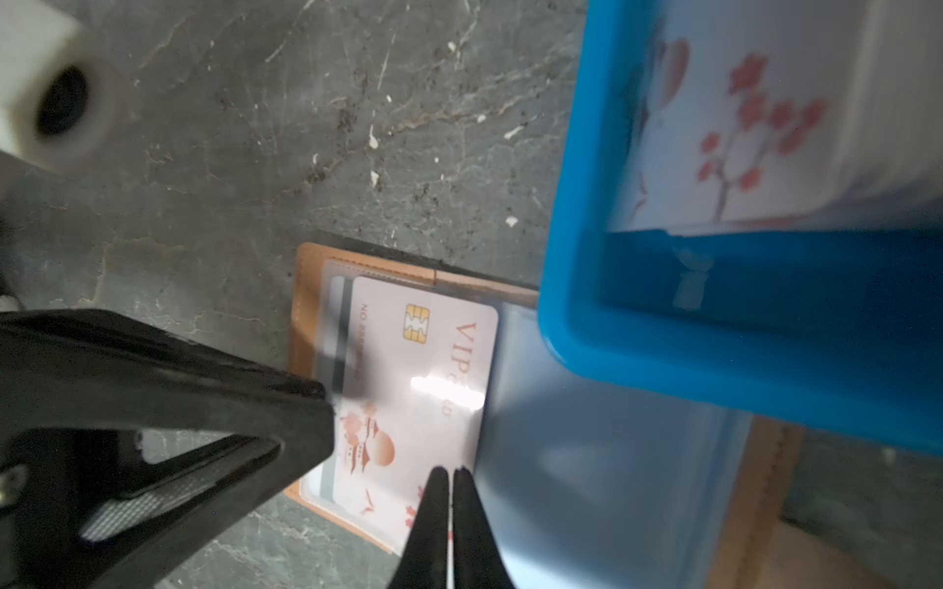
Input: Operator check: the card at (420, 336) left or right of TCP?
Output: Left!
Input: Operator check: the blue plastic tray at (810, 340) left or right of TCP?
Output: Right!
Input: The card at (420, 336) — how far ahead of the fingertips along the approach axis? No need to be exact.
Output: 3 centimetres or so.
Input: i need the depth for the blue plastic tray at (810, 340)
No need to be exact.
Output: Approximately 8 centimetres.
